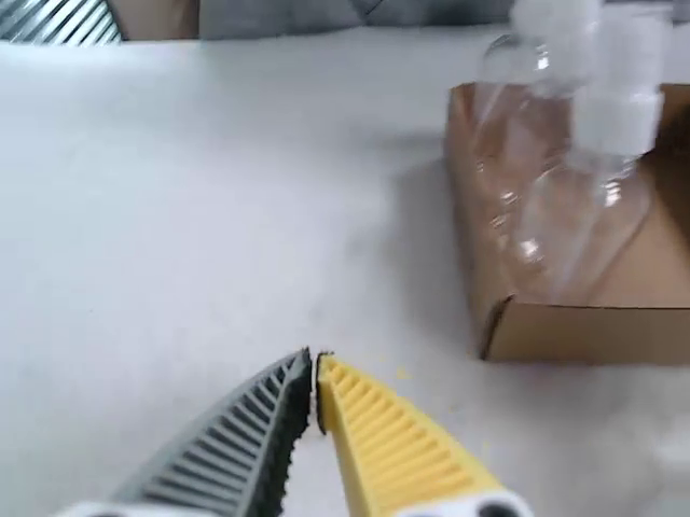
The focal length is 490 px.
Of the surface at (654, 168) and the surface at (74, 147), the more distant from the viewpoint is the surface at (74, 147).
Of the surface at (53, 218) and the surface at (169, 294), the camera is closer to the surface at (169, 294).
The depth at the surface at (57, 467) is 0.215 meters.
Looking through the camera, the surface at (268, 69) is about 0.419 meters away.
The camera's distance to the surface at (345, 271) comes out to 0.274 meters.
